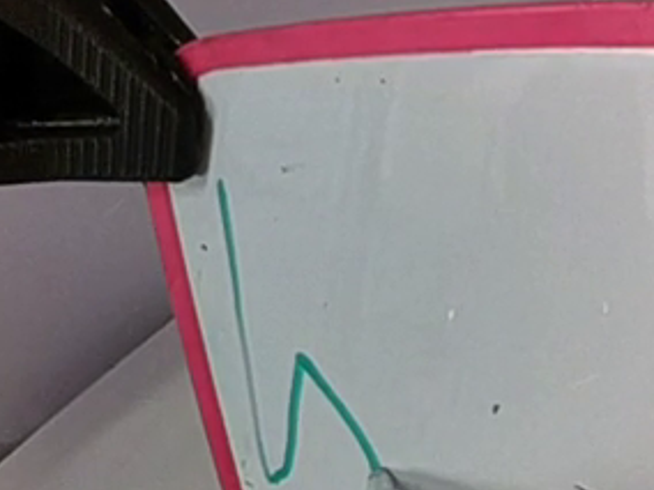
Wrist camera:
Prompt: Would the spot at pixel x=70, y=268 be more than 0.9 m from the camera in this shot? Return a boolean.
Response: False

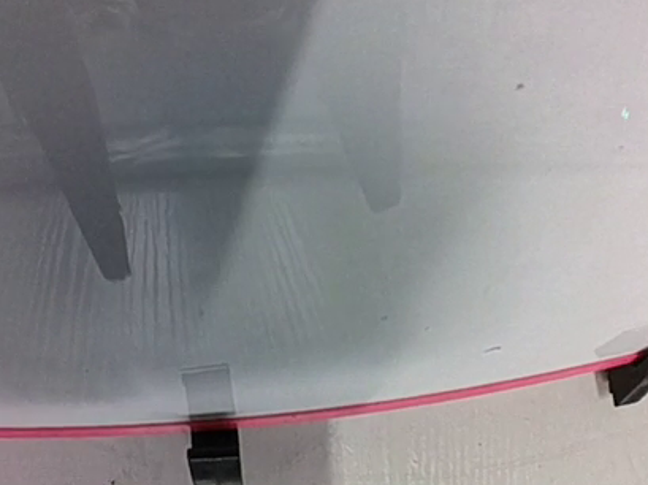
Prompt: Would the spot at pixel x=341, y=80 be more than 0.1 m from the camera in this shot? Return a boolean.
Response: False

